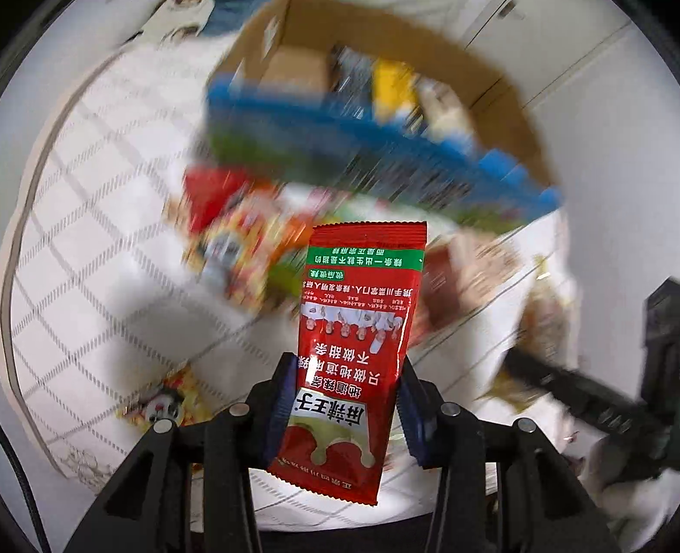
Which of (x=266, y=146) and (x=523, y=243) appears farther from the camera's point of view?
(x=523, y=243)

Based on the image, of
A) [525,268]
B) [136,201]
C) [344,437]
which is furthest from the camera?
[525,268]

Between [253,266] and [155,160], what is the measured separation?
0.140 metres

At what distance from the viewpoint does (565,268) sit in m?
0.348

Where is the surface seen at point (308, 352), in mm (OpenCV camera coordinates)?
(-13, 31, 106)

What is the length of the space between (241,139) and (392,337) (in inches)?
6.96

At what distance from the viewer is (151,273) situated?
0.596 feet

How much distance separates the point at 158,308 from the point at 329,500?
0.806 feet

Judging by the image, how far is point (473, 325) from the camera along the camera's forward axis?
273 mm

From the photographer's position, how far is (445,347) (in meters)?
0.261

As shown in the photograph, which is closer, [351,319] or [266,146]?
[351,319]

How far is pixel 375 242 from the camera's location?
4.24 inches

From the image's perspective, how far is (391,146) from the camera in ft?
0.586

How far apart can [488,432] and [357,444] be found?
50 mm

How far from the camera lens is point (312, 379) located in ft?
0.337

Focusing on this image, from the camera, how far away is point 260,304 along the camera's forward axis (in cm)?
22.1

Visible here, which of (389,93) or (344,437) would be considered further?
(389,93)

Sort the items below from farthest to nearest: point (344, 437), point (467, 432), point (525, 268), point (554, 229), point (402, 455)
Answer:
1. point (554, 229)
2. point (525, 268)
3. point (402, 455)
4. point (344, 437)
5. point (467, 432)

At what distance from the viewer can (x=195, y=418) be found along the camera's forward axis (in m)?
0.178

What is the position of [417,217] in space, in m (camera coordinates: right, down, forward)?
(0.082, -0.063, 0.271)

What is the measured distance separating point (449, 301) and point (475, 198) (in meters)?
0.111

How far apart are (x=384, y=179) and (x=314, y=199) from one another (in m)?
0.067

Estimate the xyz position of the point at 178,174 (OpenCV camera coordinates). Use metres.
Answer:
(-0.144, -0.093, 0.195)
